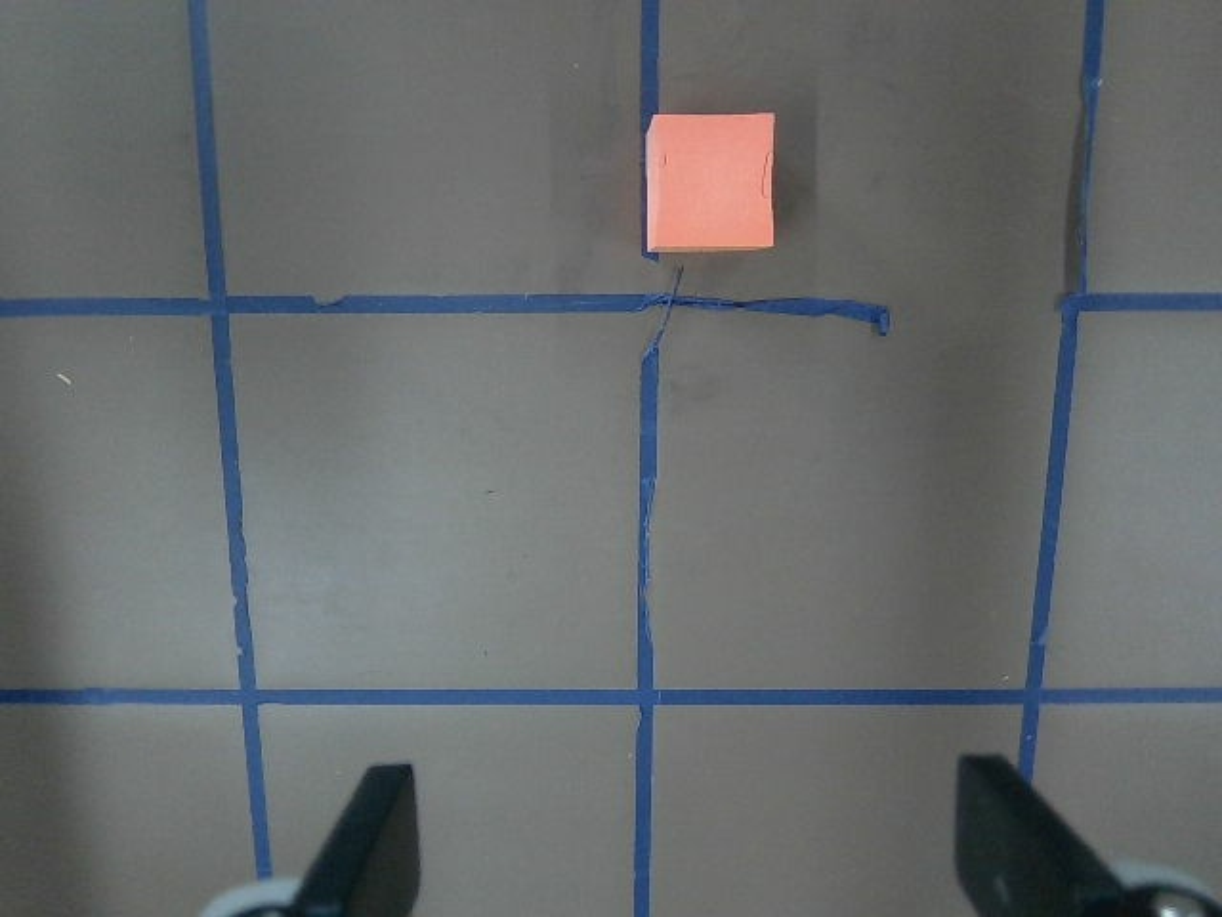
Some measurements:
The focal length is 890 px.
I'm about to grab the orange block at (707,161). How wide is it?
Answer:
around 2.3 in
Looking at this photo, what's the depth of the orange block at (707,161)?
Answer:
around 16.9 in
